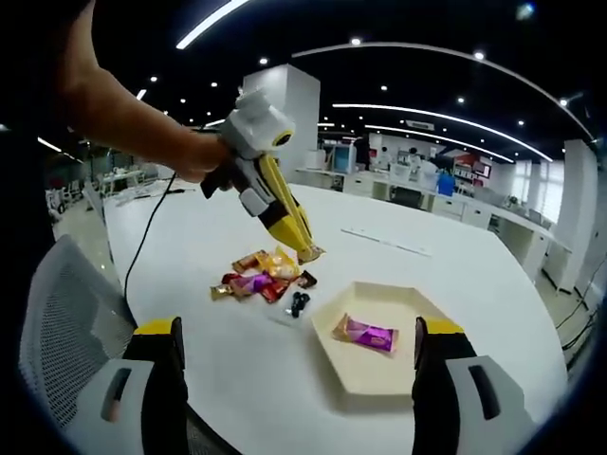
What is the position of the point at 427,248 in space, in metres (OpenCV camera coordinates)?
(0.387, 0.052, 0.520)

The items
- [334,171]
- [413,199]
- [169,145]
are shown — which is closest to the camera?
[169,145]

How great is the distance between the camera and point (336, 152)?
2570mm

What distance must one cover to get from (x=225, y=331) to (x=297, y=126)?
3.270 m

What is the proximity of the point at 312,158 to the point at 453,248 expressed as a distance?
2.518 m

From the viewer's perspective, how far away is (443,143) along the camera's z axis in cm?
494.8

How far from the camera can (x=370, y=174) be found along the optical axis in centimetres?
264.2

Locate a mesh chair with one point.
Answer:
(66, 313)

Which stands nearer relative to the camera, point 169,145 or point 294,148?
point 169,145

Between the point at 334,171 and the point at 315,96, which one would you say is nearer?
the point at 334,171

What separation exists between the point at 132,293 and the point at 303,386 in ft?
1.091

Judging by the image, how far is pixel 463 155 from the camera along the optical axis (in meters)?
4.363

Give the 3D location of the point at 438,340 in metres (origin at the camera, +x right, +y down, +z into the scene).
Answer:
(0.064, 0.051, 0.066)

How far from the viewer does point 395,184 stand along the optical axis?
2153mm

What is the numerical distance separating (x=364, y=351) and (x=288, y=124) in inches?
11.56

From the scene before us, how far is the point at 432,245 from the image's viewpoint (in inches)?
21.60

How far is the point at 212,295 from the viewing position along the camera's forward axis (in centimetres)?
29.9

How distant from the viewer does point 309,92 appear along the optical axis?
2.929 metres
